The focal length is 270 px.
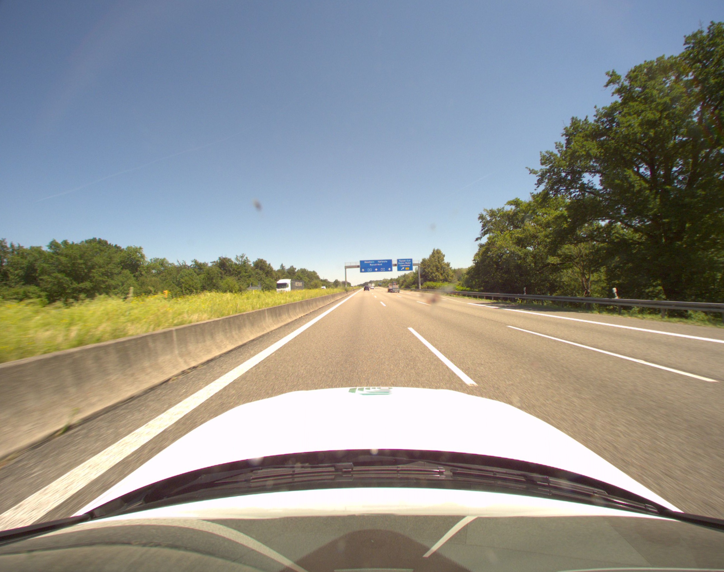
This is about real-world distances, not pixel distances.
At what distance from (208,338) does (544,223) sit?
37.7 meters

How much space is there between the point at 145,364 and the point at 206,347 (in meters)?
1.47

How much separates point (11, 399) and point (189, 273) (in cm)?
8710

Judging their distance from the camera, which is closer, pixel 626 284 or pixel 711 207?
pixel 711 207

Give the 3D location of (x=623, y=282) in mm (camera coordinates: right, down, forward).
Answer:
(16979, -116, 17926)

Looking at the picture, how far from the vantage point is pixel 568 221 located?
70.1 ft

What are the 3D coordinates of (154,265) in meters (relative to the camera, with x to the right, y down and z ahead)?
(-62.44, -5.44, 79.44)

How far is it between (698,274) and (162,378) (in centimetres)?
2529

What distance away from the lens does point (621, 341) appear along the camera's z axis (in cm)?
712

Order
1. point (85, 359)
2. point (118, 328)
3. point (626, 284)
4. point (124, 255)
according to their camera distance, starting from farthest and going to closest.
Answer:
point (124, 255), point (626, 284), point (118, 328), point (85, 359)

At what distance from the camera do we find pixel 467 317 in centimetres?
1280

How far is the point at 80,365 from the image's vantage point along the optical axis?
3275 millimetres

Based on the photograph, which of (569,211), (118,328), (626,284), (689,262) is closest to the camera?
(118,328)

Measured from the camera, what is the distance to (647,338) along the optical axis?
24.1 feet

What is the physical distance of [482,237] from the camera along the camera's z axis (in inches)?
1637

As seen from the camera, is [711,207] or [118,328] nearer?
[118,328]

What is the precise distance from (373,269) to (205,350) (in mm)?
71452

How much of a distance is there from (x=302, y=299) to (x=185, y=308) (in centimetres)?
891

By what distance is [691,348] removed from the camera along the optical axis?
6180 millimetres

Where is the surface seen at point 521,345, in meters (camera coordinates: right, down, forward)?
(3.87, 1.51, 6.81)

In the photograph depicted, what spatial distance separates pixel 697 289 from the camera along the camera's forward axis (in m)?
14.9

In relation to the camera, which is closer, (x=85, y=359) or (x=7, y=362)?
(x=7, y=362)

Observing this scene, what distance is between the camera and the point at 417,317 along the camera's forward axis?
13025mm
